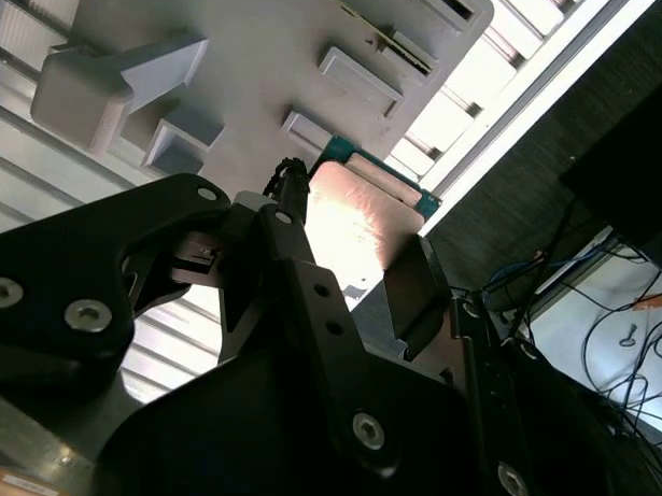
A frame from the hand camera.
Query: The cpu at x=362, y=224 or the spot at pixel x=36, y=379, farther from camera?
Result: cpu at x=362, y=224
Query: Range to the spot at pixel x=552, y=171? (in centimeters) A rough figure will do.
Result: 120
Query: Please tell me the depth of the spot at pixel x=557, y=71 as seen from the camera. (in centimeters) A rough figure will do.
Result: 28
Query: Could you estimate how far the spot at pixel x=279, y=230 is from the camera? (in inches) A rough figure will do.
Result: 4
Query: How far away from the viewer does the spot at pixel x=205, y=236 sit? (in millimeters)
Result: 104
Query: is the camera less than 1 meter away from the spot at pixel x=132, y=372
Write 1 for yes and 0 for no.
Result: 1
